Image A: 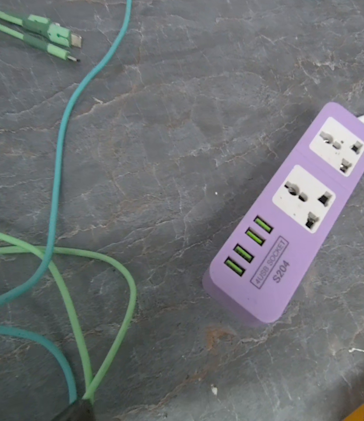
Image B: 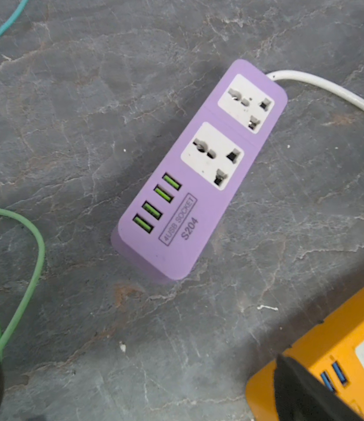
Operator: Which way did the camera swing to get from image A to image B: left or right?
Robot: Right.
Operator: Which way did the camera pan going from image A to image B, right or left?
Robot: Right.
